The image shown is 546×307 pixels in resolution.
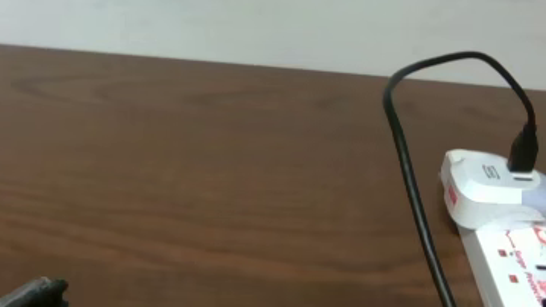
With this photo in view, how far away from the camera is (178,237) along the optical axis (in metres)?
0.352

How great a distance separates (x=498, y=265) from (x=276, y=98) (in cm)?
30.6

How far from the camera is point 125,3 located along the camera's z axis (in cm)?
59.3

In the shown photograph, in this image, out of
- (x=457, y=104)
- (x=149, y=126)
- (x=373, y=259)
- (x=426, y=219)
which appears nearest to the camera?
(x=373, y=259)

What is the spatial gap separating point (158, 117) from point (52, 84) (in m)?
0.147

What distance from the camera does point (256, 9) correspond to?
23.09 inches

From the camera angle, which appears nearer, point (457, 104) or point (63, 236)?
point (63, 236)

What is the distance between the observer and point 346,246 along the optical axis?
0.348 meters

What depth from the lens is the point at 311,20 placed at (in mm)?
590

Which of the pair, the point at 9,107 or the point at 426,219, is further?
the point at 9,107

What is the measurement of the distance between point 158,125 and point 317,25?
23.4 cm

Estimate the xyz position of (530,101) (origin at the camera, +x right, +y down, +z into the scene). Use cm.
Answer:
(27.6, -5.6, 51.3)

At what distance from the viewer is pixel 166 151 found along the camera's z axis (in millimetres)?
445

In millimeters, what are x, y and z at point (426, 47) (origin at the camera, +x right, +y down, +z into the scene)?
(189, -130, 595)

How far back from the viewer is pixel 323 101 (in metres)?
0.542

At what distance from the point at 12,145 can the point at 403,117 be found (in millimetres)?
374

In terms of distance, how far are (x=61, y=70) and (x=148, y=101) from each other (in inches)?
5.19

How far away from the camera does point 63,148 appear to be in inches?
17.51

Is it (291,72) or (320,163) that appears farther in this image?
(291,72)

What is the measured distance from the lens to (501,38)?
58.0 cm

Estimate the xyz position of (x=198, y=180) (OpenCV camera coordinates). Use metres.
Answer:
(-0.061, 0.022, 0.411)

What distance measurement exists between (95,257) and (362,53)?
1.328 feet

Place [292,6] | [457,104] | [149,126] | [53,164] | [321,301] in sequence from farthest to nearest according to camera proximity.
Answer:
[292,6] → [457,104] → [149,126] → [53,164] → [321,301]
